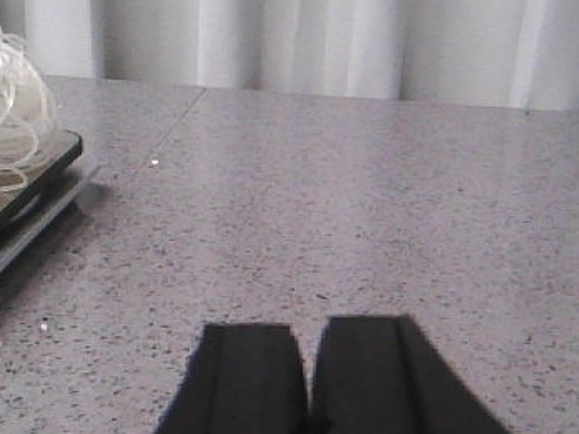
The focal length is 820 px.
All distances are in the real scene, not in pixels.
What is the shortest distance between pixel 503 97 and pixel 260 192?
32.0 cm

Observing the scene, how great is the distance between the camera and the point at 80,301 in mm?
358

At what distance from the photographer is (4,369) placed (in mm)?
310

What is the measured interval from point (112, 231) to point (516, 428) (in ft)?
0.75

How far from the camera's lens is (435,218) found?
1.527ft

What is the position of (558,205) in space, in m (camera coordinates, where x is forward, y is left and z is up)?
(0.493, -0.161, 0.007)

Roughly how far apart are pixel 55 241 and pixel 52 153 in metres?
0.05

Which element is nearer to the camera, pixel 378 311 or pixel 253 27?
pixel 378 311

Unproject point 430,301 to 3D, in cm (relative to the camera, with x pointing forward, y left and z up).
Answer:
(37.3, -6.3, -3.8)

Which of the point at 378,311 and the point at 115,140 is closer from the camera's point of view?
the point at 378,311

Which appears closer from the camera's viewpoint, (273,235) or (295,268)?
(295,268)

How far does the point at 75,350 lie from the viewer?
32.4 cm

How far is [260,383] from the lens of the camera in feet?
0.30

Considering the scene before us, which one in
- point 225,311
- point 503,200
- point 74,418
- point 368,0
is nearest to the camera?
point 74,418

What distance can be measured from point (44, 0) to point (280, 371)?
0.70 m

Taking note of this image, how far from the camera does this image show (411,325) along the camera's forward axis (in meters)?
0.11

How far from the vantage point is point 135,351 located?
325 mm

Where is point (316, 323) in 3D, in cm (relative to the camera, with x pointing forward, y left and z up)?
(35.2, -1.2, -4.5)

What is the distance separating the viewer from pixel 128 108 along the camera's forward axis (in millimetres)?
650

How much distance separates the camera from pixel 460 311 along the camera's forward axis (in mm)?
366

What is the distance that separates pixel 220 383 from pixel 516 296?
1.019 ft

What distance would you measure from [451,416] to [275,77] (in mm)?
678

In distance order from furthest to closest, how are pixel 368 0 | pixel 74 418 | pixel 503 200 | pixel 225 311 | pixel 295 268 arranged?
pixel 368 0 → pixel 503 200 → pixel 295 268 → pixel 225 311 → pixel 74 418
